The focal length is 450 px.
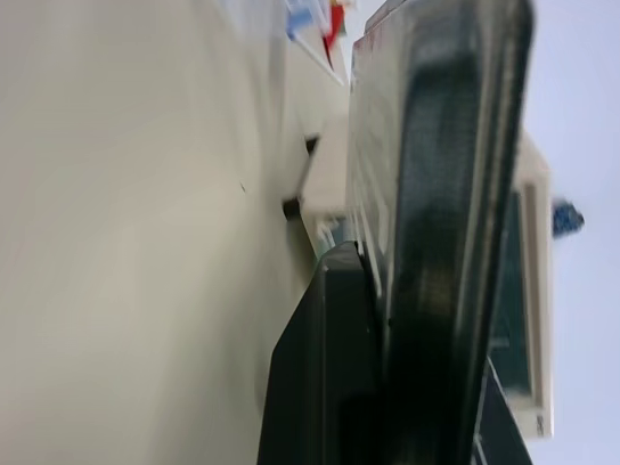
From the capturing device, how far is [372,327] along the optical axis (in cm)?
6.3

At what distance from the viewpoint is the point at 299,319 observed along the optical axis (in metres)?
0.069

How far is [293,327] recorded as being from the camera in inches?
2.66

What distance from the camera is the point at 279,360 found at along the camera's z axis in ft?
0.210

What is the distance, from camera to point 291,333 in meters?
0.067

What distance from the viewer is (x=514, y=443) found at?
0.211 ft

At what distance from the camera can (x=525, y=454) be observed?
2.51 inches
